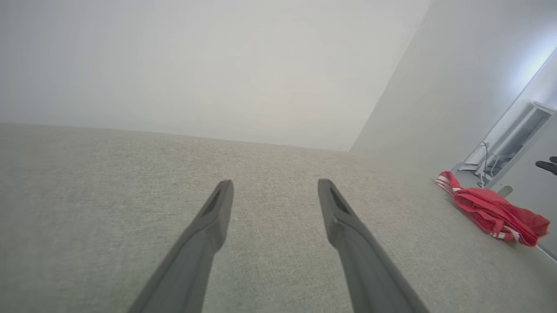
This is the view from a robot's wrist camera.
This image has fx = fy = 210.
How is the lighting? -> Soft and somewhat dim, brighter at upper right
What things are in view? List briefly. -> Gripper fingers, pale walls, a speckled flat surface, a red and white cloth, a white cable, part of a white panel or machine
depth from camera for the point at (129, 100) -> 17 in.
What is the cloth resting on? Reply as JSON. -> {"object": "cloth", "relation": "on", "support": "speckled flat surface"}
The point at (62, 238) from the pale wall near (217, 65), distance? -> 16 in.
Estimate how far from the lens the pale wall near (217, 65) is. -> 18 in.
